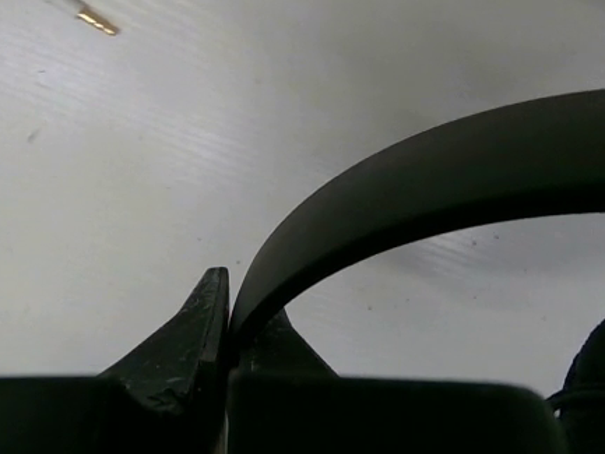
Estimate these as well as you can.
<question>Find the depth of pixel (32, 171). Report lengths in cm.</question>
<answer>The camera is 24.8cm from pixel (32, 171).</answer>
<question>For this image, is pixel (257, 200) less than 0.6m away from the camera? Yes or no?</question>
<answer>Yes</answer>
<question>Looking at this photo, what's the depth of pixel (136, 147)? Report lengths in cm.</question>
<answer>Looks like 24.0cm.</answer>
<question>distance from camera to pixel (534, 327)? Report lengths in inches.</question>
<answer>11.7in, roughly.</answer>
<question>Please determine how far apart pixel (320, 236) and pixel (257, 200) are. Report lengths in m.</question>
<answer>Around 0.176m, point to point.</answer>
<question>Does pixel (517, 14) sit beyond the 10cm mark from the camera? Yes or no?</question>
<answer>Yes</answer>
